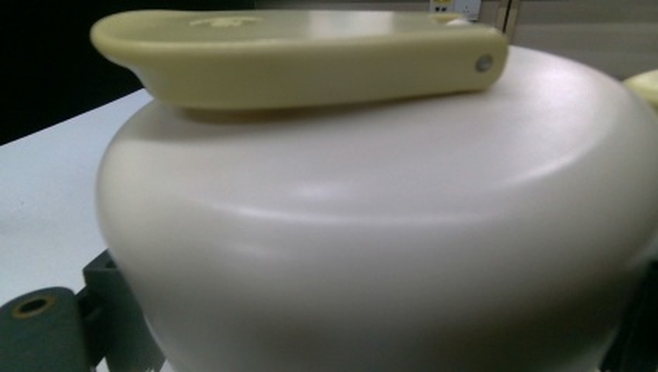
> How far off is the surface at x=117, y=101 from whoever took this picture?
49.4 centimetres.
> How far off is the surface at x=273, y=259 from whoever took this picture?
5.0 centimetres.
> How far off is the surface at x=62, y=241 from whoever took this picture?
24.2 centimetres.
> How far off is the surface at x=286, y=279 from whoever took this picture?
4.9 centimetres.
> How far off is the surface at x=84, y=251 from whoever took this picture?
23.2 centimetres.
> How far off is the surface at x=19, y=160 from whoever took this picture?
35.3 centimetres.
